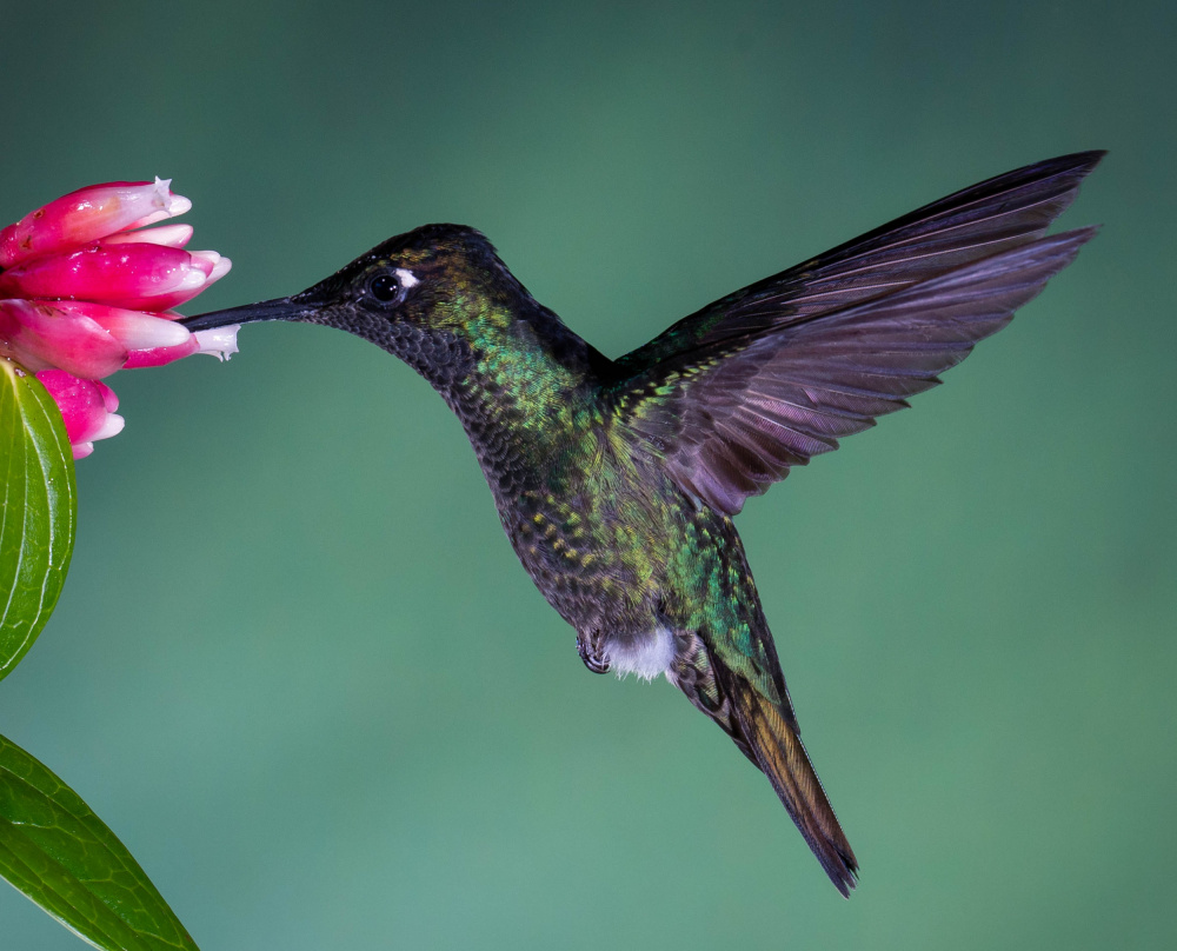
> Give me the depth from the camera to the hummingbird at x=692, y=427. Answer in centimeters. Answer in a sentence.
The estimated depth of the hummingbird at x=692, y=427 from the camera is 24.3 centimeters.
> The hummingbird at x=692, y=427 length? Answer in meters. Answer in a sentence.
Tip to tip, the hummingbird at x=692, y=427 measures about 0.115 meters.
